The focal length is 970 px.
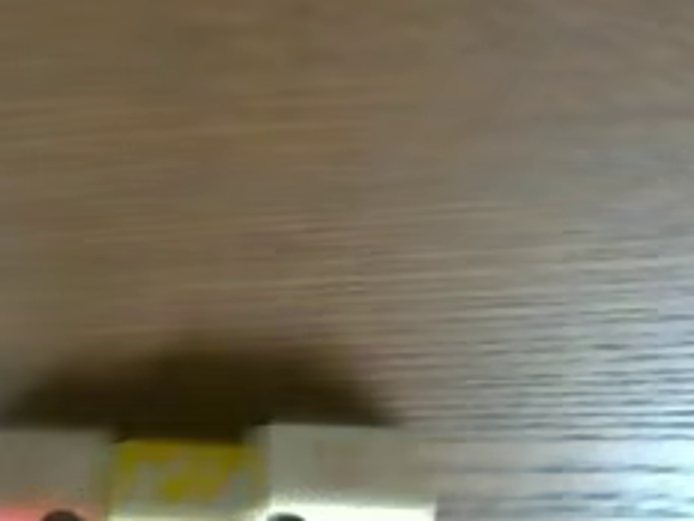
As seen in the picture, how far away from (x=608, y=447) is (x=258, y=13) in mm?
115

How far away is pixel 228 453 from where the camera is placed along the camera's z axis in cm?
20.0

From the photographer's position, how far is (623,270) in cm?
20.3

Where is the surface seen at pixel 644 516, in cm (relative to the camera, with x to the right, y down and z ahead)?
(6.1, 5.3, 22.1)

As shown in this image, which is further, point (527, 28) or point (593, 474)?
point (593, 474)

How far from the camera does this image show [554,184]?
0.643ft

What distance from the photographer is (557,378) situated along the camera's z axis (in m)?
0.209

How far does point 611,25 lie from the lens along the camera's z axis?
18.7 cm

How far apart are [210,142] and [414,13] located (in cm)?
4.5

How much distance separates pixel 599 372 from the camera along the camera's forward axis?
20.9 cm

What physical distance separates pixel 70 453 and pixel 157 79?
0.257 ft

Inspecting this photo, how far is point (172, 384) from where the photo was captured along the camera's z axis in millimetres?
203

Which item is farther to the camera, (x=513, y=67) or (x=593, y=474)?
(x=593, y=474)

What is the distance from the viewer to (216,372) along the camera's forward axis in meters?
0.203

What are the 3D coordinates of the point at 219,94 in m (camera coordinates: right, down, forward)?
(-0.025, -0.032, 0.185)

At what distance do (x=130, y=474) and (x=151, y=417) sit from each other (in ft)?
0.062

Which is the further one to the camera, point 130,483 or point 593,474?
point 593,474

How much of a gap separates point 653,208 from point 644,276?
0.046ft

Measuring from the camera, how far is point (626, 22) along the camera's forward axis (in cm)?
18.7

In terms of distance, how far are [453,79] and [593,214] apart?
0.038 meters

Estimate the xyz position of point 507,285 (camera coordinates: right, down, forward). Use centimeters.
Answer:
(3.1, 0.5, 20.2)
